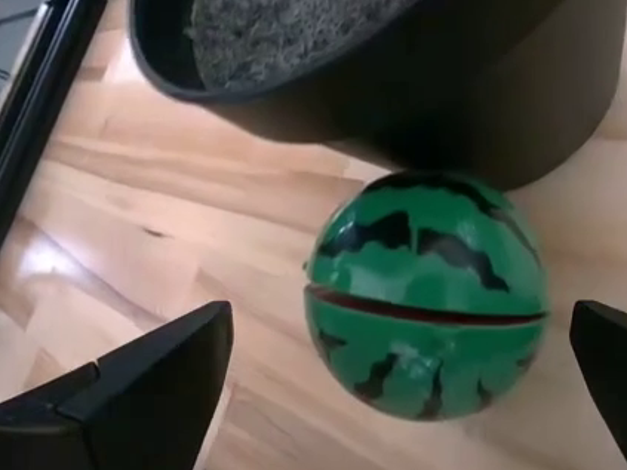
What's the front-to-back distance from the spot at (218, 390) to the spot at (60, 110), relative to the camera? 336 millimetres
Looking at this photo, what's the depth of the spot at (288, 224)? 215 millimetres
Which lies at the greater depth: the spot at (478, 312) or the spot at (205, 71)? the spot at (205, 71)
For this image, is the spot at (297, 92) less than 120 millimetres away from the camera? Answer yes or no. yes
